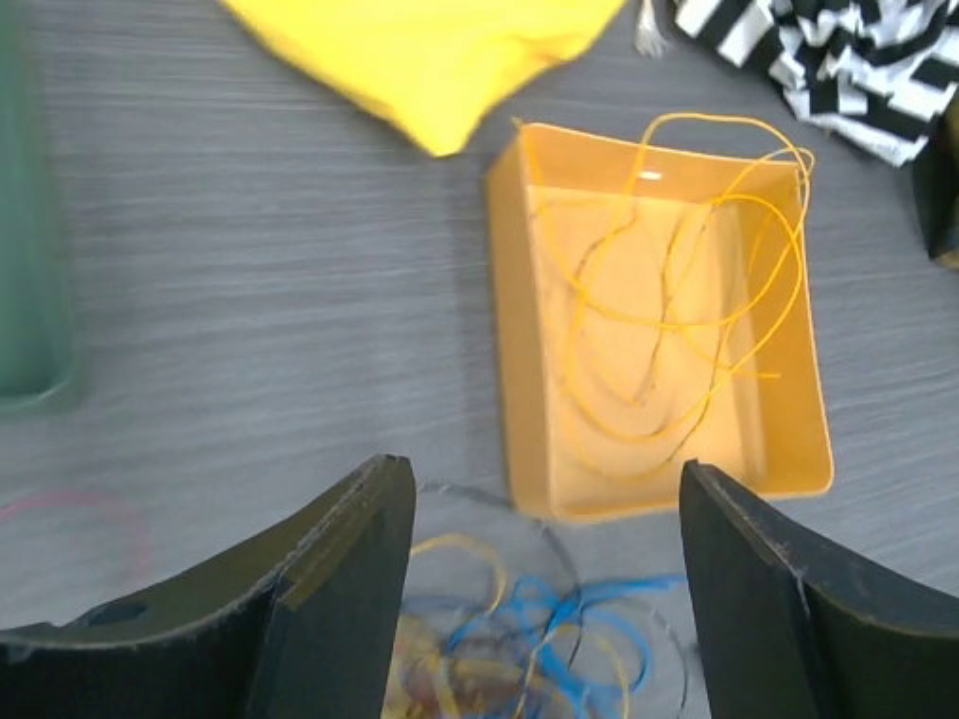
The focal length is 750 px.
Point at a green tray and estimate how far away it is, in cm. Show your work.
Location: (12, 296)
Opposite edges: (14, 4), (14, 407)
Span in the image = 407 - 4 = 403 px
Actual span ≈ 18.3 cm
Distance = focal length × actual span / span in the image = 750 × 18.3 / 403 = 34.1 cm
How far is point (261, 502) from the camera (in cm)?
35.0
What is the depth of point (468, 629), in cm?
38.3
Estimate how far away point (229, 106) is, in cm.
36.9
